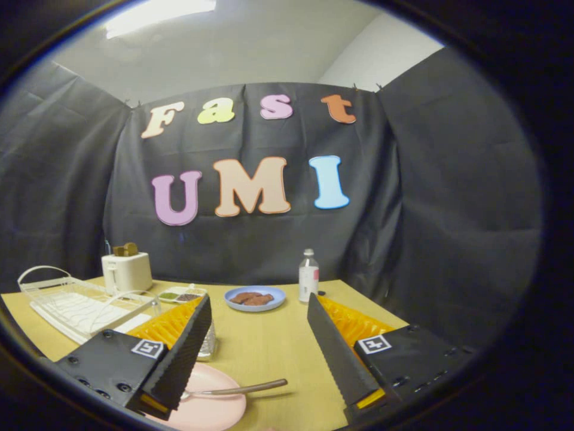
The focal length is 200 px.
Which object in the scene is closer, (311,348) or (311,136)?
(311,348)

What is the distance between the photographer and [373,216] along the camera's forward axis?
0.869m

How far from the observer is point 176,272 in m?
0.828

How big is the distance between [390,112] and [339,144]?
45.0cm

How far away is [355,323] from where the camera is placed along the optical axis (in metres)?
0.094

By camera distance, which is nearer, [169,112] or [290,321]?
[290,321]

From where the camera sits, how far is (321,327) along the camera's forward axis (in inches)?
4.20

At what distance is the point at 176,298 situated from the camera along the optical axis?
493mm

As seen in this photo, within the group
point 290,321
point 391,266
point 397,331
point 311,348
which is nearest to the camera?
point 397,331

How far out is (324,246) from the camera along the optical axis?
0.848 metres

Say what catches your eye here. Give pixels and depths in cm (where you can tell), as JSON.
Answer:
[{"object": "small clear bottle", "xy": [308, 275]}, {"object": "small tray", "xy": [177, 291], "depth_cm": 55.5}, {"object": "white toaster", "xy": [127, 270], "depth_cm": 44.2}, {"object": "white wire dish rack", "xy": [81, 302]}, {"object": "blue plate", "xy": [256, 297], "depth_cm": 54.2}, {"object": "yellow table", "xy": [262, 347], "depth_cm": 29.9}]

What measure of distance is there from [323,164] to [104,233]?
1312 mm

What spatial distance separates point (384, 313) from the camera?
0.413 m

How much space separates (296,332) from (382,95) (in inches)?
55.98

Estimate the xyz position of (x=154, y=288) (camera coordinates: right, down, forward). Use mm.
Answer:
(-508, 328, 584)

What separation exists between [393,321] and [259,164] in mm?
898

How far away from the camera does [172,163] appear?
91.1 centimetres

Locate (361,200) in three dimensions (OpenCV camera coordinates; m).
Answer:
(0.346, -0.079, 0.860)
